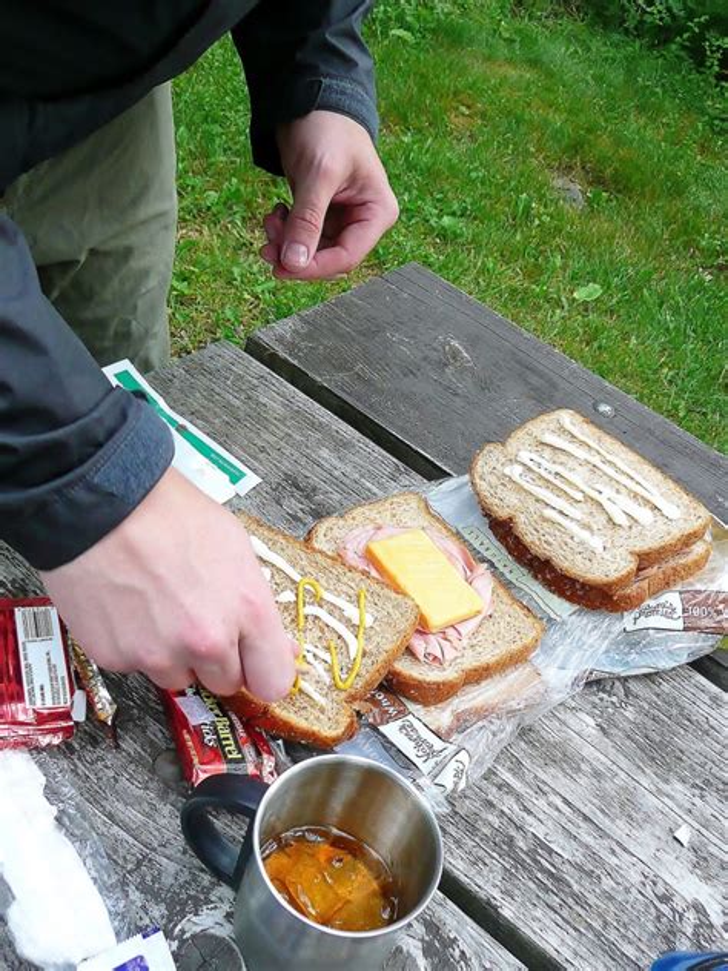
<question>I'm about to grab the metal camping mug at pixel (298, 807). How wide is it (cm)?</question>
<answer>About 10.1 cm</answer>
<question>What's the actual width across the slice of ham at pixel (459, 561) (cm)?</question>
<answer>About 8.2 cm</answer>
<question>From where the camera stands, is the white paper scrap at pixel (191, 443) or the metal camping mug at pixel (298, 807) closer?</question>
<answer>The metal camping mug</answer>
